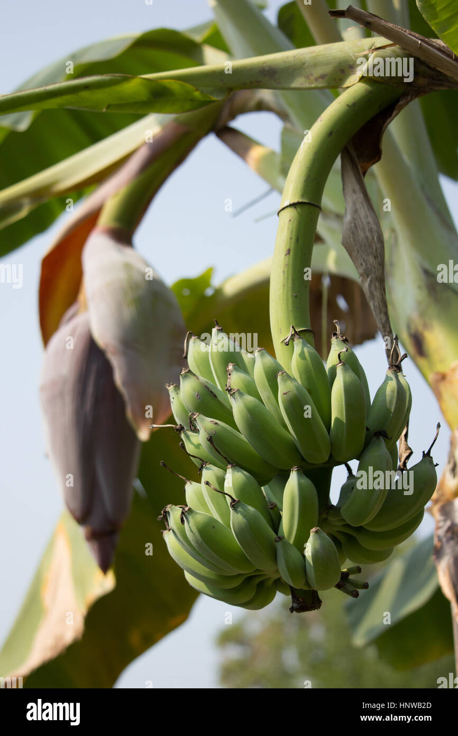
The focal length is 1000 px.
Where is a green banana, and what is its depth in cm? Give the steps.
Location: (347, 413)
Edges: (346, 347), (347, 459)
Span in the image = √((347 − 346)² + (459 − 347)²) = 112 px
Real span ≈ 10.7 cm
Depth = focal length × real span ÷ span in the image = 1000 × 10.7 ÷ 112 = 95.5 cm
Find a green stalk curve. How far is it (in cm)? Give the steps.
Location: (309, 205)
Edges: (278, 360), (356, 84)
Span in the image = √((356 − 278)² + (360 − 84)²) = 287 px
Real span ≈ 29.3 cm
Depth = focal length × real span ÷ span in the image = 1000 × 29.3 ÷ 287 = 102.1 cm
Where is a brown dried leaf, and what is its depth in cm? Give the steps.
Location: (365, 239)
Edges: (346, 147), (384, 335)
Span in the image = √((384 − 346)² + (335 − 147)²) = 192 px
Real span ≈ 20.8 cm
Depth = focal length × real span ÷ span in the image = 1000 × 20.8 ÷ 192 = 108.3 cm
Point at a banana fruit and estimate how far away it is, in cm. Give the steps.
Location: (290, 471)
Edges: (273, 599), (308, 330)
Span in the image = √((308 − 273)² + (599 − 330)²) = 271 px
Real span ≈ 26.6 cm
Depth = focal length × real span ÷ span in the image = 1000 × 26.6 ÷ 271 = 98.2 cm
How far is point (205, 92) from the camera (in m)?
1.155
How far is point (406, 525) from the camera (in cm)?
101.7
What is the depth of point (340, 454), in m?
0.969
